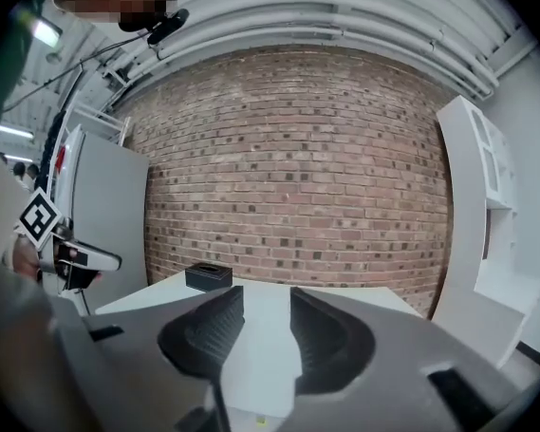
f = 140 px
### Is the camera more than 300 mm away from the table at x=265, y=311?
Yep

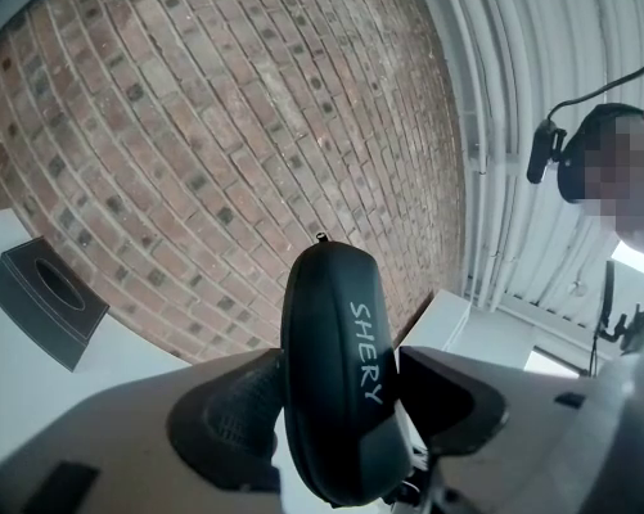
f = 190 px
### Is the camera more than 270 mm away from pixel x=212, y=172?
Yep

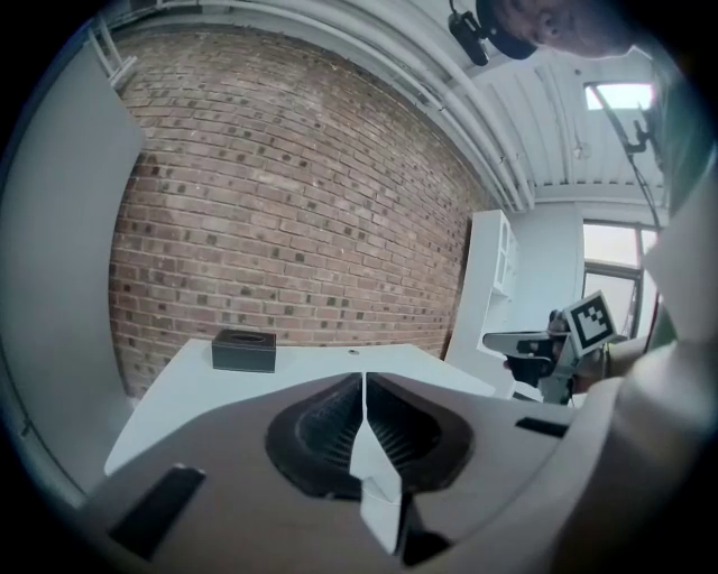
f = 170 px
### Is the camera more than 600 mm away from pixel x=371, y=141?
Yep

